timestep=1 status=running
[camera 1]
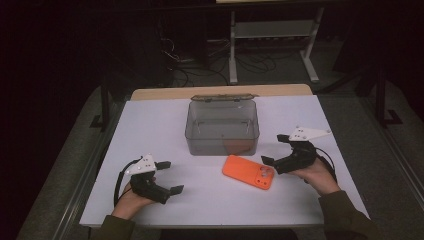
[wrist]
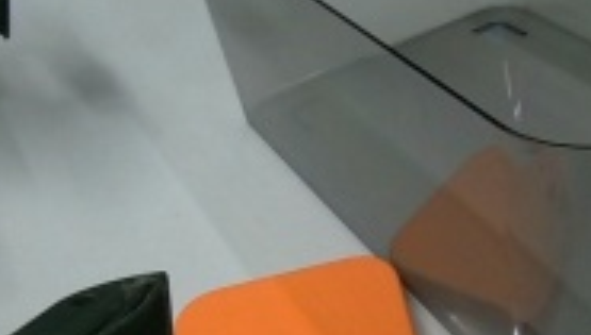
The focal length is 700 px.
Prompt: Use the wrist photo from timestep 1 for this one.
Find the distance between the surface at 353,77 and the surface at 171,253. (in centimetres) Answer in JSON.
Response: {"estimate_cm": 12.1}

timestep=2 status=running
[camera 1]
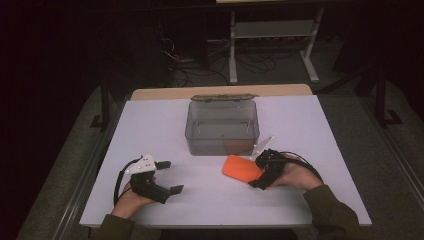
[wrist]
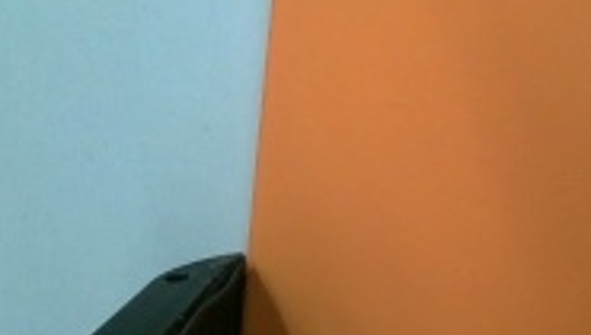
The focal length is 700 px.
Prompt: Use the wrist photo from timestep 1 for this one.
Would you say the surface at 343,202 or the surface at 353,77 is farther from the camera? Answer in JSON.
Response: {"estimate": "surface at 343,202"}

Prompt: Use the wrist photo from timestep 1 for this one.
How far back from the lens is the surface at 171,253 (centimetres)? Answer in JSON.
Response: {"estimate_cm": 27.7}

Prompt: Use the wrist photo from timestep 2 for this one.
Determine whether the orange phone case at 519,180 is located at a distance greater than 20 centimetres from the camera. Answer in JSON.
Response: {"estimate": false}

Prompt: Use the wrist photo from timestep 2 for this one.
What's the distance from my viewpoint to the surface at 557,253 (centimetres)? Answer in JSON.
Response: {"estimate_cm": 7.6}

